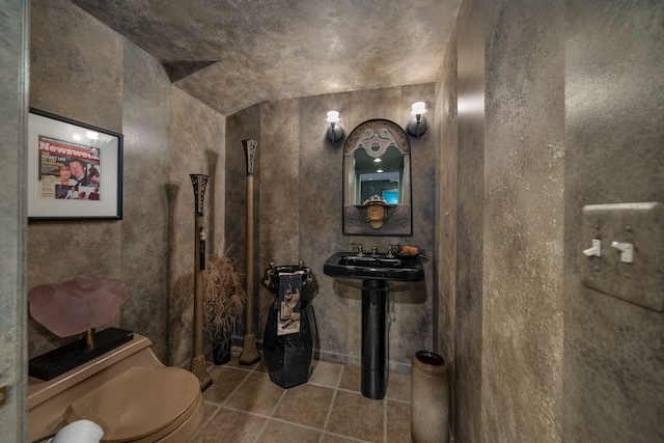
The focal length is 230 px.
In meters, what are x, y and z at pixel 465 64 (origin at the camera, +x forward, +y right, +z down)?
(1.13, 0.65, -0.77)

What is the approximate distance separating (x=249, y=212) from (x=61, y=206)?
1.13 metres

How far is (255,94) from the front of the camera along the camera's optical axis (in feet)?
7.16

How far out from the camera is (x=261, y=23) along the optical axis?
55.6 inches

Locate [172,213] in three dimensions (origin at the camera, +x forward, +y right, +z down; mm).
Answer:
(1899, -1314, -68)

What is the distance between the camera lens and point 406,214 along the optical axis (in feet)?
6.70

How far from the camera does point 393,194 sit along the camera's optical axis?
208 cm

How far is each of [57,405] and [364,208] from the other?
81.5 inches

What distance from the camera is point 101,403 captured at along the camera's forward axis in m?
0.99

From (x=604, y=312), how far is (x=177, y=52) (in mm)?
2449

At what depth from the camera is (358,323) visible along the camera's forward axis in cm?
212

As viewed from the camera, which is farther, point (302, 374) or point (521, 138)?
point (302, 374)

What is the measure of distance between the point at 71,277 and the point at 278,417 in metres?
1.53

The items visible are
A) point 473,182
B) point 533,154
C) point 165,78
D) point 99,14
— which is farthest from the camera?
point 165,78

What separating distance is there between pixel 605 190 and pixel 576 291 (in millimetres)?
208

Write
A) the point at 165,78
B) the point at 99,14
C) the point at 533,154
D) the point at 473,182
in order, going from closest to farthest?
the point at 533,154, the point at 473,182, the point at 99,14, the point at 165,78

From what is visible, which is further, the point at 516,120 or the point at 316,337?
the point at 316,337

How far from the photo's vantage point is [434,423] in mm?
1259

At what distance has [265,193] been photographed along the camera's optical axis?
234 centimetres

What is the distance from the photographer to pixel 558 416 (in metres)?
0.51

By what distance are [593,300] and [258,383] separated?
219 cm

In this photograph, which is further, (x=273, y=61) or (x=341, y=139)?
(x=341, y=139)

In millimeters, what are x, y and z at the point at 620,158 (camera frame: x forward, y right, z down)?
(368, 462, -101)
